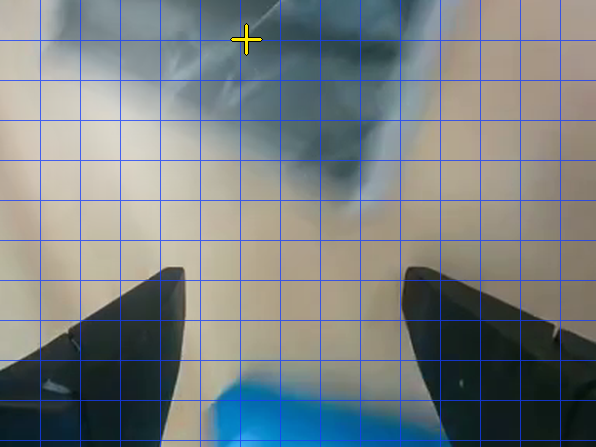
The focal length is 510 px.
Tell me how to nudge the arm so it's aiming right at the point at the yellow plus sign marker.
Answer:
14 millimeters to the left; 52 millimeters up
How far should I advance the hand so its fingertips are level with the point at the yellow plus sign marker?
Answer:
43 millimeters
